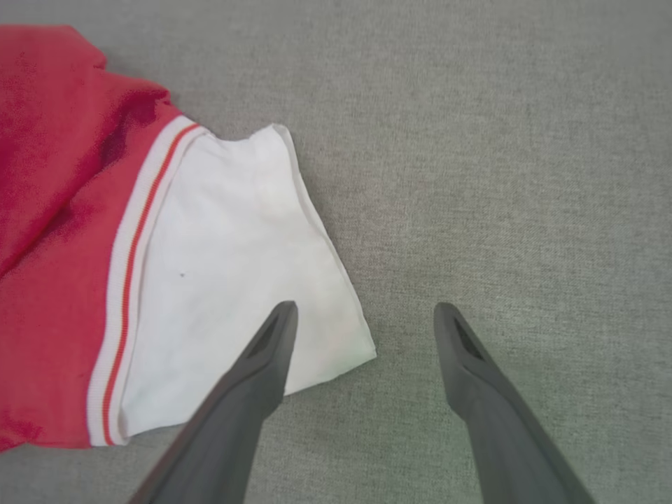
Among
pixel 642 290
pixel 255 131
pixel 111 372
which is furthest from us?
pixel 255 131

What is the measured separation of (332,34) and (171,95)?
0.329ft

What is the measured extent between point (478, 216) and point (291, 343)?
0.108m

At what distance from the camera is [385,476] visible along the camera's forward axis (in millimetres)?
143

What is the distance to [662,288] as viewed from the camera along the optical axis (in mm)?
140

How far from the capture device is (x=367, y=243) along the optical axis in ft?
0.541

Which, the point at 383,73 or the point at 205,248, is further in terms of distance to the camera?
the point at 383,73

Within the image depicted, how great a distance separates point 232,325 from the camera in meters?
0.159

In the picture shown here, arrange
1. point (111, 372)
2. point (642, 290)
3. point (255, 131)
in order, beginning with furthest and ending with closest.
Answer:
point (255, 131)
point (111, 372)
point (642, 290)

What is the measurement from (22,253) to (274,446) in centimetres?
16.2

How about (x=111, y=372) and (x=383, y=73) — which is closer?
(x=111, y=372)

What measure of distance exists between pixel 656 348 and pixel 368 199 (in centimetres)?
14.2

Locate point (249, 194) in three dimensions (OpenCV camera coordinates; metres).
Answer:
(-0.040, -0.026, 0.164)

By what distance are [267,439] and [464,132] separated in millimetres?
172

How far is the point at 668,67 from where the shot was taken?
6.63 inches

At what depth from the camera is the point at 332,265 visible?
154 millimetres

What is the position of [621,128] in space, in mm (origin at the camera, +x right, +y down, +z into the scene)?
(142, -62, 161)

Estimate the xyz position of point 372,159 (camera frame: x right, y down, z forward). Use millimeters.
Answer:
(19, -47, 175)

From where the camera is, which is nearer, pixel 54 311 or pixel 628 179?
pixel 628 179

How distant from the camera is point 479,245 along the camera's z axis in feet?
0.514

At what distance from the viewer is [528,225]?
15.5 cm

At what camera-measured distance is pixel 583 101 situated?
0.552 ft

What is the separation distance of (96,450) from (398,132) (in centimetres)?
21.1
